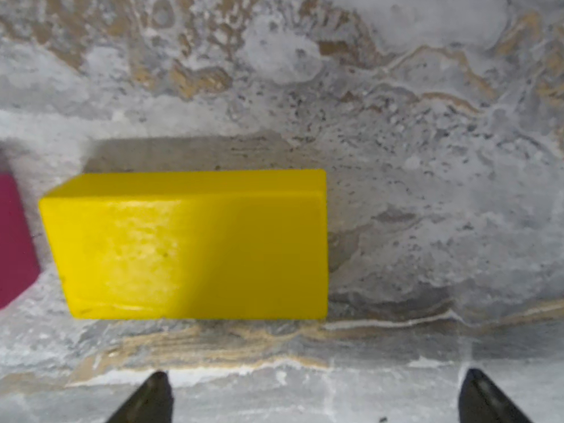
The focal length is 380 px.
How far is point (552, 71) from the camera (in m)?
0.084
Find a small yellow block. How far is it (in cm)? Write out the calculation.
Location: (167, 244)
Edge pixels: (50, 244), (326, 244)
Apparent size = 326 − 50 = 276 px
Physical size ≈ 6.1 cm
Distance = focal length × physical size / apparent size = 380 × 6.1 / 276 = 8.4 cm
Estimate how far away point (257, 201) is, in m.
0.078
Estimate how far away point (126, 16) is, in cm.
8.3
